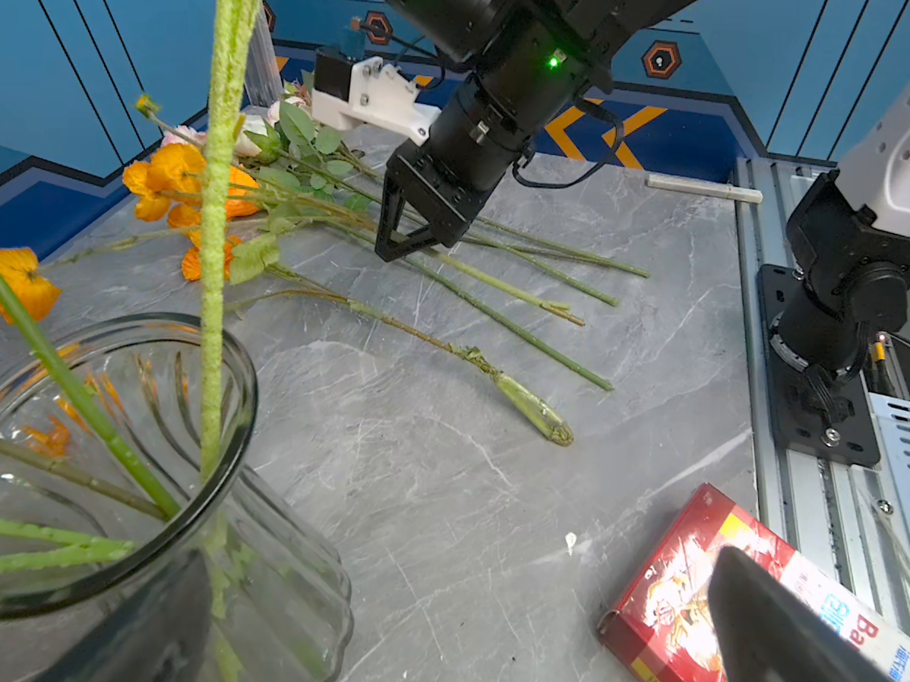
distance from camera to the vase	226 millimeters
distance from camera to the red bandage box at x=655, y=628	272 millimeters
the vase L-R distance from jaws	left 80 millimeters
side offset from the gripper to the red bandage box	right 106 millimeters
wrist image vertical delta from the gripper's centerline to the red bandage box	down 188 millimeters
